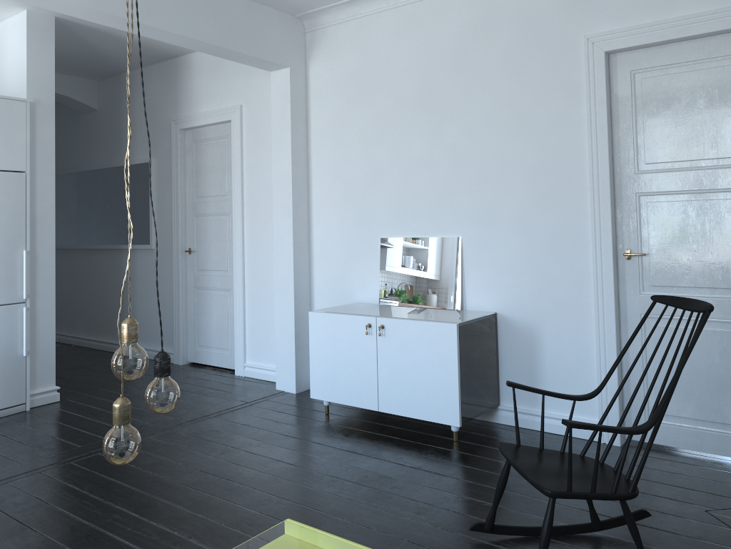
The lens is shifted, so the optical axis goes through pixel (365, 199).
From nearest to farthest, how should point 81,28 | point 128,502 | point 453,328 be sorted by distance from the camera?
point 128,502 < point 453,328 < point 81,28

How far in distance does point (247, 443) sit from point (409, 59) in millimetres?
2880

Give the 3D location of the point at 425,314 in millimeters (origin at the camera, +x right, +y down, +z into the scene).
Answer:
(601, 1148, 6262)

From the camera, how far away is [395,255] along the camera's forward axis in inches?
185

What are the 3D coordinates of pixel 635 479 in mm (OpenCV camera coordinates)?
(990, 1024, 2302)

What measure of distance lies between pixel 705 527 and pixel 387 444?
1740 millimetres

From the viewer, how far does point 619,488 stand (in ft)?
7.62

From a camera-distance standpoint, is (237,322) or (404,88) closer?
(404,88)

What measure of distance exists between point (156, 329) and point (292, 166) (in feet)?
8.72

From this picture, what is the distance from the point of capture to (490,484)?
3212 millimetres

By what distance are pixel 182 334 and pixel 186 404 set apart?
4.98 feet

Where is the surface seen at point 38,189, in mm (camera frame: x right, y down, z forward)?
(-2581, -76, 4958)

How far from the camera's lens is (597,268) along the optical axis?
381cm

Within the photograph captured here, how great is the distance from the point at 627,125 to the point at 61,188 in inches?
262

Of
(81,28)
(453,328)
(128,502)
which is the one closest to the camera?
(128,502)

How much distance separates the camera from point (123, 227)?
272 inches

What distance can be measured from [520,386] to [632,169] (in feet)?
5.65

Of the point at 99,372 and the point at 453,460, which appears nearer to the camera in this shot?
the point at 453,460

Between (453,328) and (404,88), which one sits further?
(404,88)

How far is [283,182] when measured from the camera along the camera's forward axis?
5188 millimetres

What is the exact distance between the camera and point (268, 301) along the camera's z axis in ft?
18.2

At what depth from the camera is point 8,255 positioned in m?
4.68

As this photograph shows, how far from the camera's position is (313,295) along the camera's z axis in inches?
206
